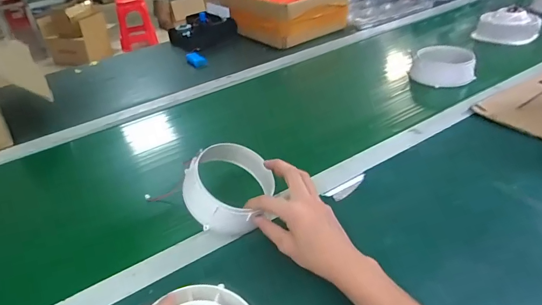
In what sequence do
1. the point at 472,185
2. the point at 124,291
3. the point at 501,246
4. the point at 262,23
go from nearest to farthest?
the point at 124,291 < the point at 501,246 < the point at 472,185 < the point at 262,23

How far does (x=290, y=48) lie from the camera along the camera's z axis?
1100 millimetres

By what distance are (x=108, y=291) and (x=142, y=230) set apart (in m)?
0.754

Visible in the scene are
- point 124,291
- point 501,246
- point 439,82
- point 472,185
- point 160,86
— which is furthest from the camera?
point 160,86

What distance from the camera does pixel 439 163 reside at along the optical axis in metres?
0.618

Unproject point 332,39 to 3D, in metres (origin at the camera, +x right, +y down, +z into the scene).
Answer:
(0.185, -0.357, 1.155)

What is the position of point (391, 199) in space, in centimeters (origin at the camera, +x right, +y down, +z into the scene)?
(17.2, 6.9, 55.8)

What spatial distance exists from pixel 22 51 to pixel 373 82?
1140mm

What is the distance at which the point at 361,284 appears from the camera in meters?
0.387

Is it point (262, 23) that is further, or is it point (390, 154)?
point (262, 23)

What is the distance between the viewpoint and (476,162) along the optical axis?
61.8cm

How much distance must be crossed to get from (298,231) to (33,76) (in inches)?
35.34

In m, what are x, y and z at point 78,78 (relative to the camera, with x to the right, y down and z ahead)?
(-0.571, -0.222, 0.973)

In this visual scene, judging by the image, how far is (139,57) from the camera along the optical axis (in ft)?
3.607

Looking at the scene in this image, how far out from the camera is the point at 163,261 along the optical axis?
1.467 ft

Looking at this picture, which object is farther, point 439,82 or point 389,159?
point 439,82

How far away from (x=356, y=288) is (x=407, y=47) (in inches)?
61.26

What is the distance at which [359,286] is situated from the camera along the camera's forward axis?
1.270 ft

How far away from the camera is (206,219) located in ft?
1.513

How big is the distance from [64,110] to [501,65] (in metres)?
1.236

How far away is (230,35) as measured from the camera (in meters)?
1.192

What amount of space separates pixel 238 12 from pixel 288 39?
0.201 metres

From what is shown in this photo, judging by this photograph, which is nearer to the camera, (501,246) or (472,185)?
(501,246)
